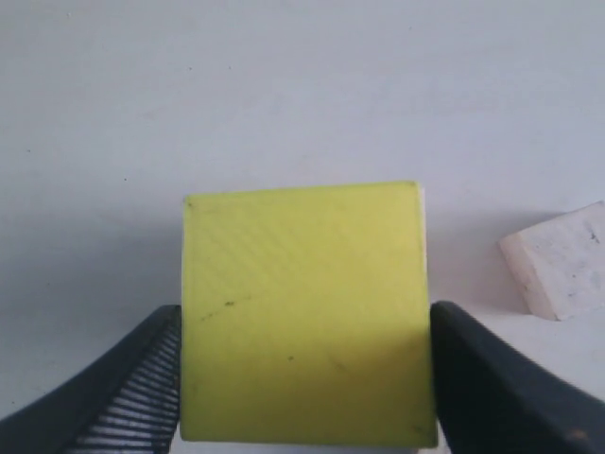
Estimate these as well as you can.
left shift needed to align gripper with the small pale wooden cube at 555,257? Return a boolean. False
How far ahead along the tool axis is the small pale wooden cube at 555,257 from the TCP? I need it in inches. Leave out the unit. 3
